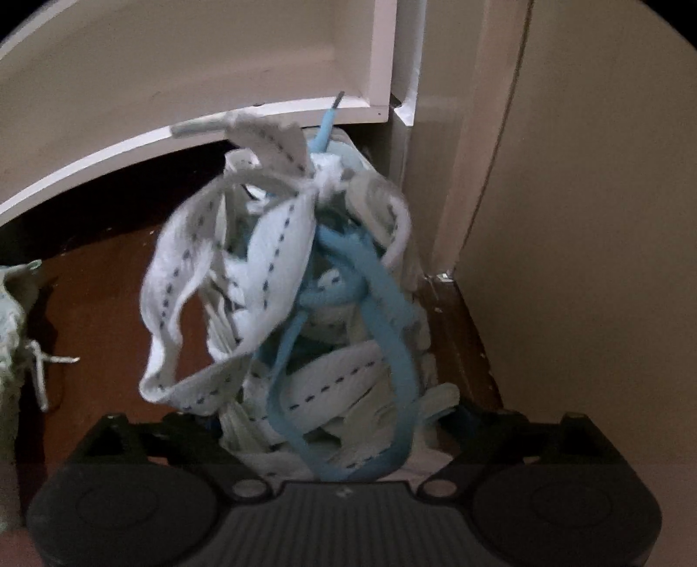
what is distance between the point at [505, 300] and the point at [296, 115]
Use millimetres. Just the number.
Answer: 202
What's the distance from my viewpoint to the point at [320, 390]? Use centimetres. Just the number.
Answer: 9.0
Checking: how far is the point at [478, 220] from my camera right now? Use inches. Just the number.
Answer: 7.2
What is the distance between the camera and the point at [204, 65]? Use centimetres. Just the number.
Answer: 26.5
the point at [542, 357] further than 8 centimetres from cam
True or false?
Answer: true
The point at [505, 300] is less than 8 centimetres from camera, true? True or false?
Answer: false
